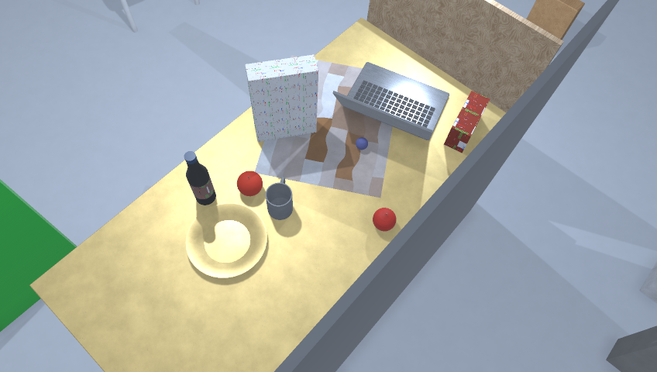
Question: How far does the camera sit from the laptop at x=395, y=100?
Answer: About 5 feet.

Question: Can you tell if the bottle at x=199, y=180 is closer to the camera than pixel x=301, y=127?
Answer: Yep.

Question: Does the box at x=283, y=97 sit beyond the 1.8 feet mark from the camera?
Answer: Yep.

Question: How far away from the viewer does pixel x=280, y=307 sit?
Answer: About 4 feet.

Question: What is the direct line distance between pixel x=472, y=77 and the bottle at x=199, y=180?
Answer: About 3 feet.

